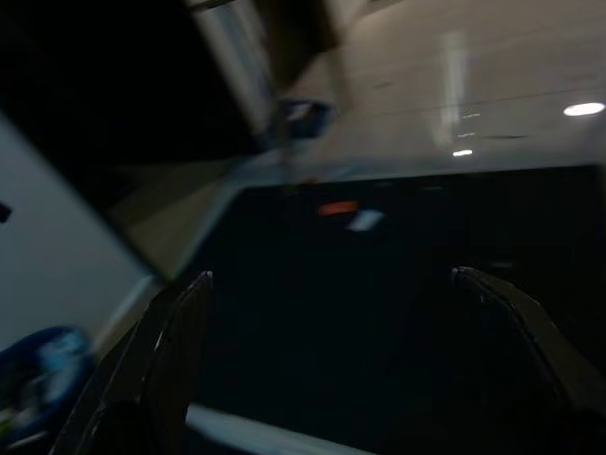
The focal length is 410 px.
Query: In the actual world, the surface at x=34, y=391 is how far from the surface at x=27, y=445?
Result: 0.123 m
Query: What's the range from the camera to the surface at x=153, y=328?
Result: 0.081 m
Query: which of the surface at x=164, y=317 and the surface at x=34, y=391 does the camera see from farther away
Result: the surface at x=34, y=391
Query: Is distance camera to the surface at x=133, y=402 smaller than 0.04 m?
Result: no
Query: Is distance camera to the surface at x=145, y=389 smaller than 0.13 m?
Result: yes
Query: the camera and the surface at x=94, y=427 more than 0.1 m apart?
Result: no
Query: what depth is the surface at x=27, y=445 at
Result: 0.871 m
